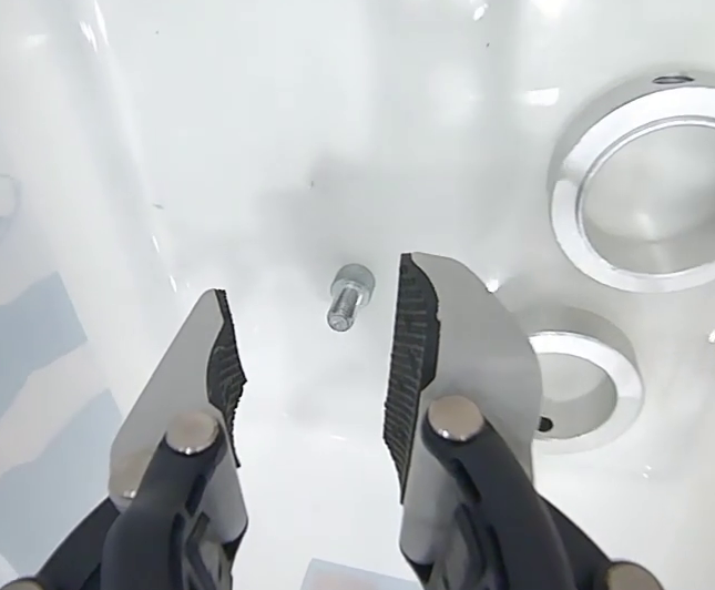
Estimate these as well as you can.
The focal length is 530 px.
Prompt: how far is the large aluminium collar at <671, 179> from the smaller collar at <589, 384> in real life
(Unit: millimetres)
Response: about 69mm

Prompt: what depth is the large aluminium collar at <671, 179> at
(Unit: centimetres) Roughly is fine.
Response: about 12cm

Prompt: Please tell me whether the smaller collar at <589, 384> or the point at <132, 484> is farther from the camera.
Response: the smaller collar at <589, 384>

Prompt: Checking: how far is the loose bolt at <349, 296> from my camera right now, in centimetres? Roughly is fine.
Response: about 16cm

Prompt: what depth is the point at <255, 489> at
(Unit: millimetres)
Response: about 254mm

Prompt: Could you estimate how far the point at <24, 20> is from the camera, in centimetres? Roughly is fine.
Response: about 14cm

